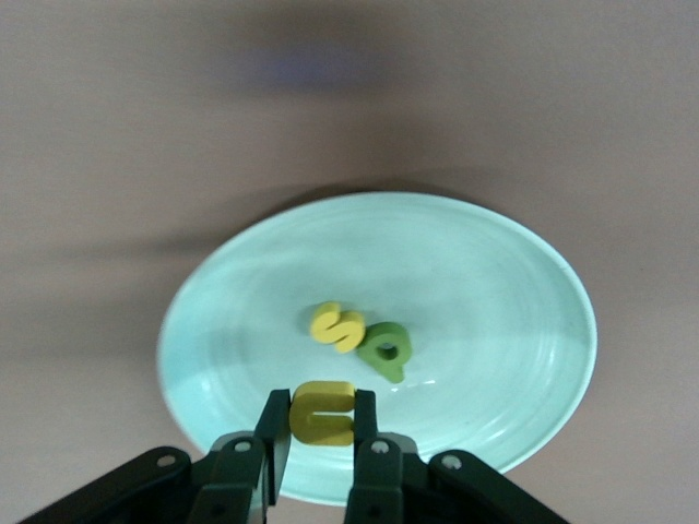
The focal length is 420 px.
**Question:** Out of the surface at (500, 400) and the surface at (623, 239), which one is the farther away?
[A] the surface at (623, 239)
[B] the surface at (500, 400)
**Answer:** B

